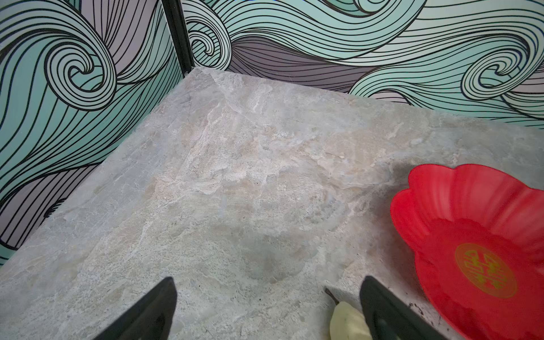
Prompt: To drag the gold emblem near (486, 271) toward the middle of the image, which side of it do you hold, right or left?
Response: left

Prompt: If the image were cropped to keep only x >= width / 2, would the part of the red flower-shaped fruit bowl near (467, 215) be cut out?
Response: no

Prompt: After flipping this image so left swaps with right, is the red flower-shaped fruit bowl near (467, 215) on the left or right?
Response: left

